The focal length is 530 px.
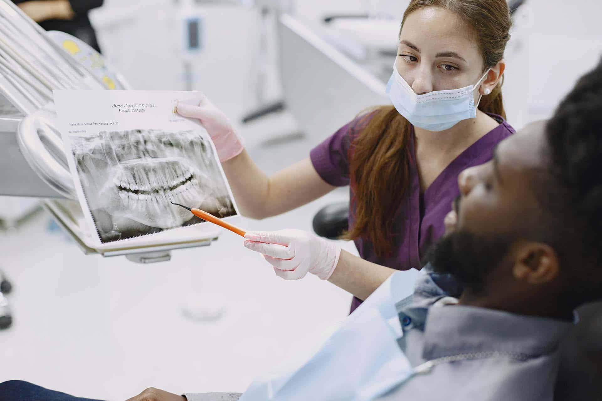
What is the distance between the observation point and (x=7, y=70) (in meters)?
1.16

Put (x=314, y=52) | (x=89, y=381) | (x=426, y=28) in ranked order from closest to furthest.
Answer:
(x=426, y=28), (x=89, y=381), (x=314, y=52)

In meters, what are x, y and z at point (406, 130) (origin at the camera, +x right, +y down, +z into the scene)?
(0.25, -0.17, 1.27)

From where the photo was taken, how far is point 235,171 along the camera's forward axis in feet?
4.45

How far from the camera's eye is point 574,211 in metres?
0.63

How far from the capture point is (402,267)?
125 centimetres

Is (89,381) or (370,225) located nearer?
(370,225)

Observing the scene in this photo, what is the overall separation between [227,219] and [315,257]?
0.20 m

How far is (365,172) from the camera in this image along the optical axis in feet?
4.16

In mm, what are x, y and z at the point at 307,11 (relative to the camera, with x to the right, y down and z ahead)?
(52, -1535, 4312)

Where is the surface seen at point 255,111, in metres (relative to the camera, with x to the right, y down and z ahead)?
(-0.34, -0.67, 3.97)

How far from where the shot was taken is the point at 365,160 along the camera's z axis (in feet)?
4.21

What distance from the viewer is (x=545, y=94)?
3.67 meters

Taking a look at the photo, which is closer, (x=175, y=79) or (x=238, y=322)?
(x=238, y=322)

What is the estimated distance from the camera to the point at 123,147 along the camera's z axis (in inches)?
40.8

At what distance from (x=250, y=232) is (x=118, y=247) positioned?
9.8 inches

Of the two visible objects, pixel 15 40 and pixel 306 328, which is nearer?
pixel 15 40

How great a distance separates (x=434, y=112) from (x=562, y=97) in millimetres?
479

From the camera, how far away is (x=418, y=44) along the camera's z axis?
1100 mm

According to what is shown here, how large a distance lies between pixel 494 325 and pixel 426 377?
12cm

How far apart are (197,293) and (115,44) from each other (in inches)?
93.3

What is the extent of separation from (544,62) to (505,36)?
2758 mm

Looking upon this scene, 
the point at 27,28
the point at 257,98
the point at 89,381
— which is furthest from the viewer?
the point at 257,98
